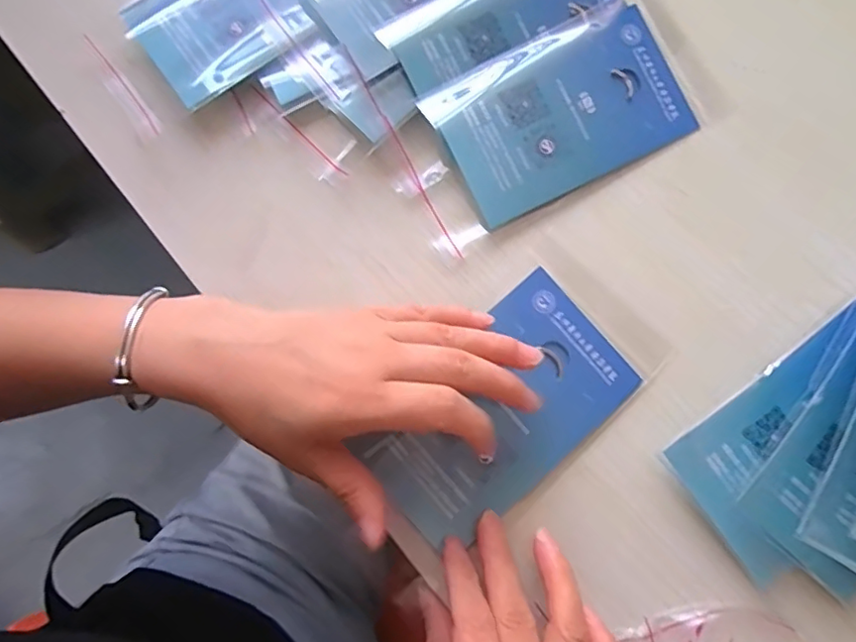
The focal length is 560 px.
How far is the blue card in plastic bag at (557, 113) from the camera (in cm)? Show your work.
Opposite edges: (450, 164), (663, 56)
True span ≈ 13.2 cm
Span in the image = sqrt((663 - 450)^2 + (164 - 56)^2) = 239 px
Depth = focal length * true span / span in the image = 560 * 13.2 / 239 = 30.9 cm
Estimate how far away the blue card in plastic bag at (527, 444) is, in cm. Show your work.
Opposite edges: (610, 291), (389, 529)
True span ≈ 16.6 cm
Span in the image = sqrt((610 - 389)^2 + (529 - 291)^2) = 325 px
Depth = focal length * true span / span in the image = 560 * 16.6 / 325 = 28.6 cm
